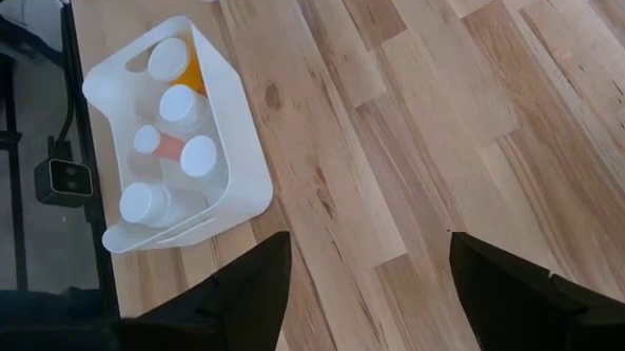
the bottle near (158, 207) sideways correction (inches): left by 6.7
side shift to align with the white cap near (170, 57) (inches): left by 6.9
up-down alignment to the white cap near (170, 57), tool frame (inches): up by 2.3
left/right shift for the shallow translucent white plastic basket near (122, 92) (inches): left by 9.5
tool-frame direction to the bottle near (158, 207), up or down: down
